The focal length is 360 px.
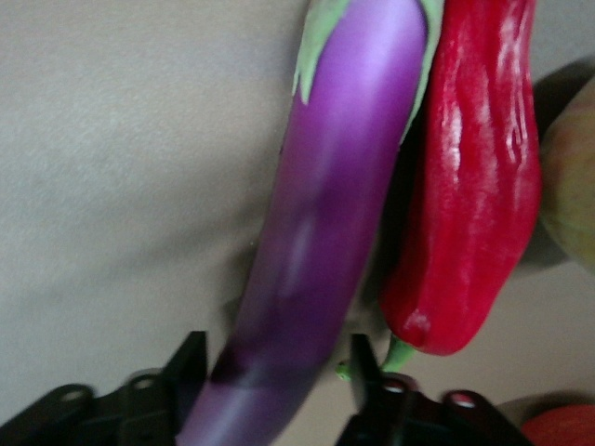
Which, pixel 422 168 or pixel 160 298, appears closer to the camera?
pixel 422 168

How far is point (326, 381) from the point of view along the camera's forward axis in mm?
180

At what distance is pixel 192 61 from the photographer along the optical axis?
122mm

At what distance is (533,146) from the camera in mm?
101

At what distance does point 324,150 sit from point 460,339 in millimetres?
80

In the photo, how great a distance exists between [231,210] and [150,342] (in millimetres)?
80

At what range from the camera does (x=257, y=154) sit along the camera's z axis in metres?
0.135

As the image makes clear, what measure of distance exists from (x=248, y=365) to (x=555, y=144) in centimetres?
12.4

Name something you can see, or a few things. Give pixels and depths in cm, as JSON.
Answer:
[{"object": "peach", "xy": [572, 195], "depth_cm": 10.3}, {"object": "apple", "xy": [558, 427], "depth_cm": 16.9}, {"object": "red chili pepper", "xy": [475, 185], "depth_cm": 10.4}, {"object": "purple eggplant", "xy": [325, 232], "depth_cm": 10.7}]

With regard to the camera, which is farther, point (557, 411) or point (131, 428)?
point (557, 411)

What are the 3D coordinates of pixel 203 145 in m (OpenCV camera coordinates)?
(-0.036, -0.030, 0.134)

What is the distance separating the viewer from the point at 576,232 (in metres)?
0.104

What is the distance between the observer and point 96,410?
10.6 centimetres

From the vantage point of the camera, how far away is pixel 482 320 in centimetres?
12.0

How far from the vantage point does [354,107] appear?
0.094m

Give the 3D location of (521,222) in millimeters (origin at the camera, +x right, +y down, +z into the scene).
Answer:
(65, -1, 106)

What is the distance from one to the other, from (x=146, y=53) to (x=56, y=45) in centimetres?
3.0

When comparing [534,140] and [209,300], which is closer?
[534,140]
